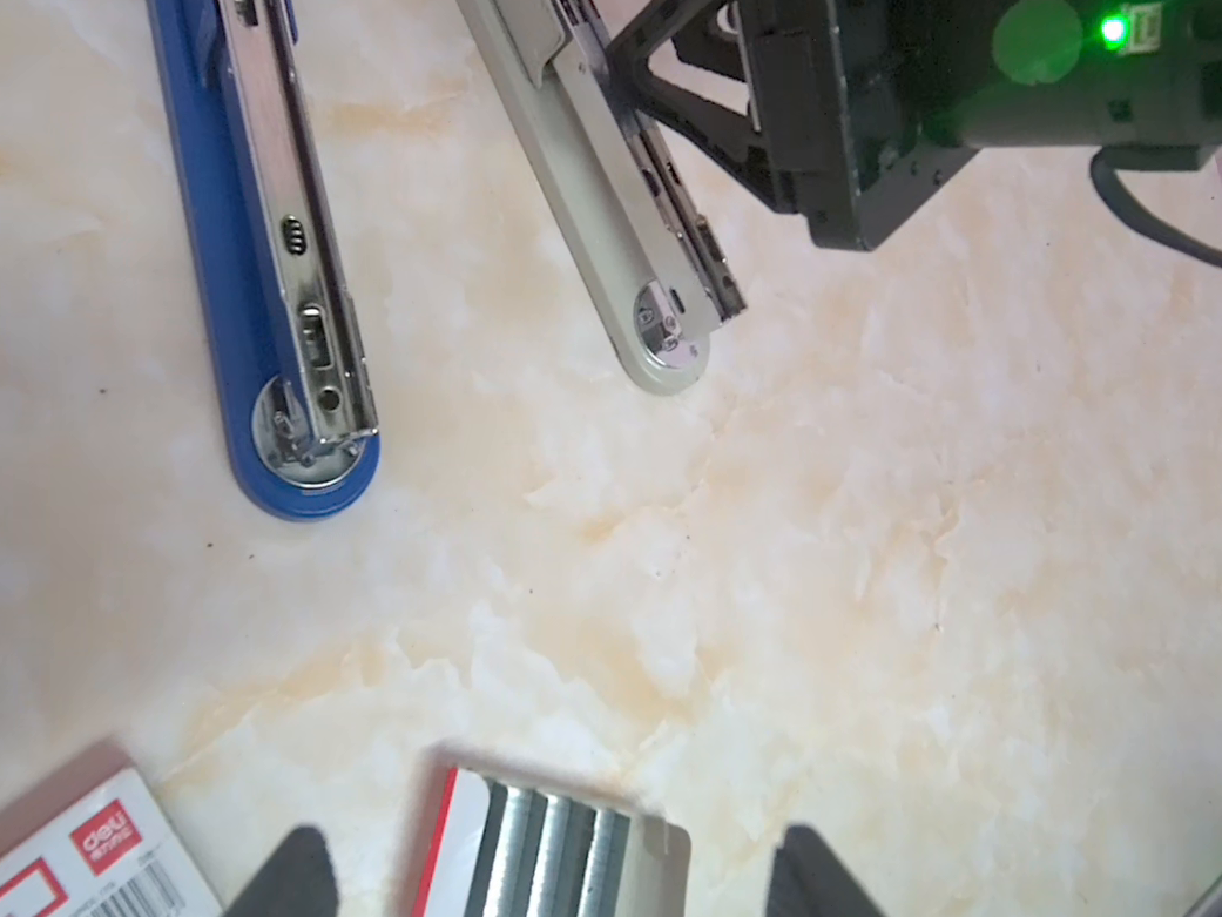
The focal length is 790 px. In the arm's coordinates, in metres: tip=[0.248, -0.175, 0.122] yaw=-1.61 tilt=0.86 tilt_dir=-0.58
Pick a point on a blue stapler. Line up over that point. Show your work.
Blue stapler: pixel (275, 291)
Spot straight below the gripper: (291, 752)
Gap right in the image ≈ -0.017 m
Gap up in the image ≈ 0.098 m
Image right, in the arm's axes = (cos(yaw), sin(yaw)) = (cos(-1.61), sin(-1.61)) = (-0.039, -0.999)
Image up, in the arm's axes = (-sin(yaw), cos(yaw)) = (0.999, -0.039)
Move = gap right * image right + gap up * image up = -0.017 * (-0.039, -0.999) + 0.098 * (0.999, -0.039) = (0.099, 0.013) m
Target = tip + move = (0.248, -0.175) + (0.099, 0.013) = (0.347, -0.162) m
Length of the move = sqrt(0.099^2 + 0.013^2) = 0.100 m
Already lined up (within 0.02 m)? 0.100 >= 0.02, so no
